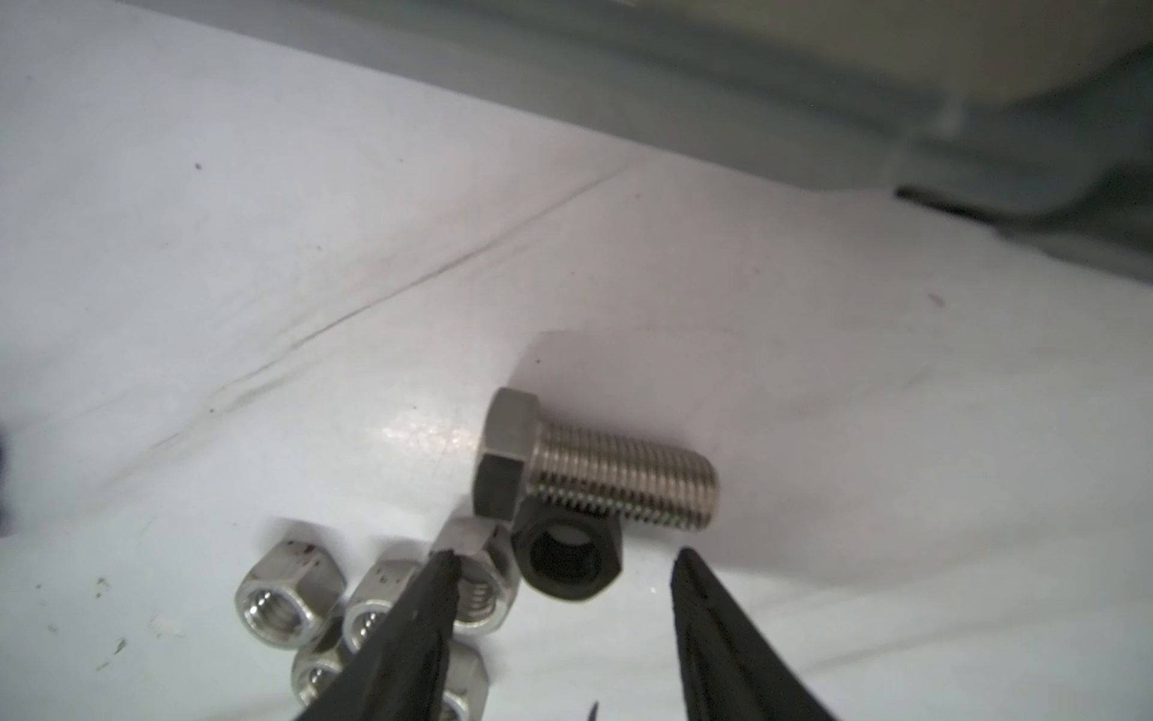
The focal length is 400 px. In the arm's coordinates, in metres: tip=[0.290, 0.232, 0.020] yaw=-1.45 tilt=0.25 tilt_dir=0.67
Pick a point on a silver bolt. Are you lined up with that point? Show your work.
Silver bolt: at (594, 471)
Going straight down, the gripper lands at: (568, 581)
Offset right in the image ~ 0.006 m
Offset up in the image ~ 0.032 m
Image right, in the arm's axes = (cos(yaw), sin(yaw)) = (cos(-1.45), sin(-1.45)) = (0.121, -0.993)
Image up, in the arm's axes = (-sin(yaw), cos(yaw)) = (0.993, 0.121)
Move = offset right * image right + offset up * image up = 0.006 * (0.121, -0.993) + 0.032 * (0.993, 0.121) = (0.033, -0.002) m
Goal = tip + move = (0.290, 0.232) + (0.033, -0.002) = (0.323, 0.230) m
Length of the move = sqrt(0.033**2 + (-0.002)**2) = 0.033 m
Lined up (within 0.02 m)? 0.033 >= 0.02, so no
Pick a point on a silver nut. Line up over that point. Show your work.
Silver nut: at (290, 592)
Going straight down, the gripper lands at: (568, 581)
Offset right in the image ~ -0.074 m
Offset up in the image ~ -0.013 m
Image right, in the arm's axes = (cos(yaw), sin(yaw)) = (cos(-1.45), sin(-1.45)) = (0.121, -0.993)
Image up, in the arm's axes = (-sin(yaw), cos(yaw)) = (0.993, 0.121)
Move = offset right * image right + offset up * image up = -0.074 * (0.121, -0.993) + (-0.013) * (0.993, 0.121) = (-0.022, 0.072) m
Goal = tip + move = (0.290, 0.232) + (-0.022, 0.072) = (0.268, 0.304) m
Length of the move = sqrt((-0.022)**2 + 0.072**2) = 0.075 m
Lined up already (within 0.02 m)? 0.075 >= 0.02, so no
